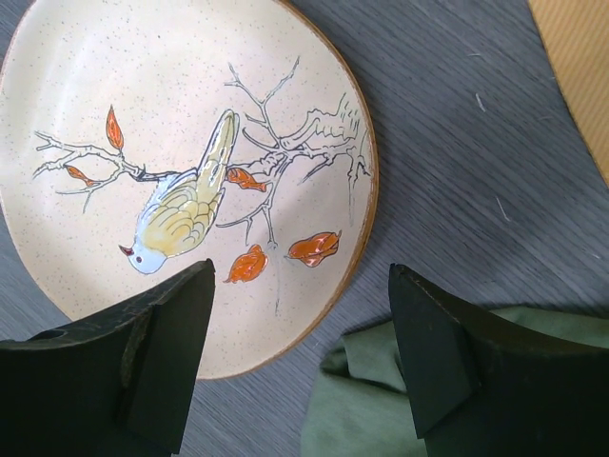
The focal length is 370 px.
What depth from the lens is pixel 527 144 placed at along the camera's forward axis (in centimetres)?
15.6

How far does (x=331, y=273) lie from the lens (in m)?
0.165

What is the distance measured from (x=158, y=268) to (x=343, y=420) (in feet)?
0.415

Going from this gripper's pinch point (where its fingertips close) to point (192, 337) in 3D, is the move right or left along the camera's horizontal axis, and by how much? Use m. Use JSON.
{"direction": "left", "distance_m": 0.034}

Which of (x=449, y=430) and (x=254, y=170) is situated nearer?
(x=449, y=430)

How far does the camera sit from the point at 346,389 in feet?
0.602

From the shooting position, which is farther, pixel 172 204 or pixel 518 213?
pixel 172 204

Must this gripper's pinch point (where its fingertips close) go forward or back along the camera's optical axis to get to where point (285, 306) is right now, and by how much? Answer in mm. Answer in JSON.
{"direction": "forward", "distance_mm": 33}

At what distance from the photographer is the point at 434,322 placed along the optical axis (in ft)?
0.320

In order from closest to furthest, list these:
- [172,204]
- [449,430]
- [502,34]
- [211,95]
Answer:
[449,430]
[502,34]
[211,95]
[172,204]

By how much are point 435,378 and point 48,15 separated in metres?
0.219

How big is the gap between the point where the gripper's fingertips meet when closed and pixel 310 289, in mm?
27

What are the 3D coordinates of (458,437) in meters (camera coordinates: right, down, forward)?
(0.034, 0.047, 0.083)

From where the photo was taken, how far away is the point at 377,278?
0.610 ft

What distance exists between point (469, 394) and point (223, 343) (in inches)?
5.68

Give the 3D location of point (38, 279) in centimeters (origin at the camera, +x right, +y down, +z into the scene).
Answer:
(-14.9, 2.9, 20.5)

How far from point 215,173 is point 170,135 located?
30mm

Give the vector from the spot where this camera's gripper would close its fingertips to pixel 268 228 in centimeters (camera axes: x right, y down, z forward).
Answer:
(-1.5, -1.8, 3.4)

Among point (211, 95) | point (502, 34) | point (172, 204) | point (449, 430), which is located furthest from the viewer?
point (172, 204)

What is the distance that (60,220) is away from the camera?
0.684ft

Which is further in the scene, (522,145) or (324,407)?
(324,407)

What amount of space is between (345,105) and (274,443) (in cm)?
19.8

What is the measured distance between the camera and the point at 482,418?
7.1 cm

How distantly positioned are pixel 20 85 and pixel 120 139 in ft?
0.174

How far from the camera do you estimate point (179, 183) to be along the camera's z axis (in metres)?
0.192

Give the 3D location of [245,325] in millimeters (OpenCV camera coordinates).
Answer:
(-31, 50, 193)

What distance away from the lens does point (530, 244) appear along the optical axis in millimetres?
165
